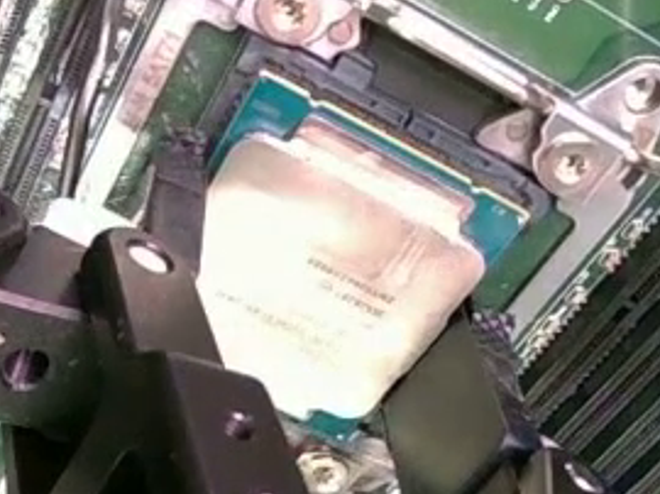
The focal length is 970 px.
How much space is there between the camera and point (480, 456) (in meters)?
0.129

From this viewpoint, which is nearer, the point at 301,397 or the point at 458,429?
the point at 458,429

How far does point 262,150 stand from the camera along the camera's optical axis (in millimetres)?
136

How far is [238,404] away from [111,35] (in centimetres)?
7.0

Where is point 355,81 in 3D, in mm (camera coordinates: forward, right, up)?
(139, 3, 23)

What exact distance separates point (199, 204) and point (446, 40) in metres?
0.040

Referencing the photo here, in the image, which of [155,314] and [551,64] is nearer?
[155,314]

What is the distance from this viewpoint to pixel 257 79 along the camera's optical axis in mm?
134

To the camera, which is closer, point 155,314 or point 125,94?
point 155,314

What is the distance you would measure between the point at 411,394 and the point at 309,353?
0.69 inches

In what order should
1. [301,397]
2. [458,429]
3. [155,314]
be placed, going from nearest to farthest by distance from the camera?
[155,314], [458,429], [301,397]

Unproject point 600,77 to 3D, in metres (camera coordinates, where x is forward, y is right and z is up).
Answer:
(0.144, 0.038, 0.024)

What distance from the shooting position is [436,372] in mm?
151

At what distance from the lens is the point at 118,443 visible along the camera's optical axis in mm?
87

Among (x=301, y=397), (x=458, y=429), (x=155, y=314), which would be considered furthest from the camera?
(x=301, y=397)

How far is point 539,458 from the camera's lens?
0.402 ft

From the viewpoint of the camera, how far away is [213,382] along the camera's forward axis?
3.41 inches

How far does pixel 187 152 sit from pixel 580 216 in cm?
6.1

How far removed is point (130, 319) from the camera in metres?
0.095

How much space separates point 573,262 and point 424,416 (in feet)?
0.115

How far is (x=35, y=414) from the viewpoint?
10.3cm

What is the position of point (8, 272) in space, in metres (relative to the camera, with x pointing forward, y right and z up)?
(0.103, -0.035, -0.003)
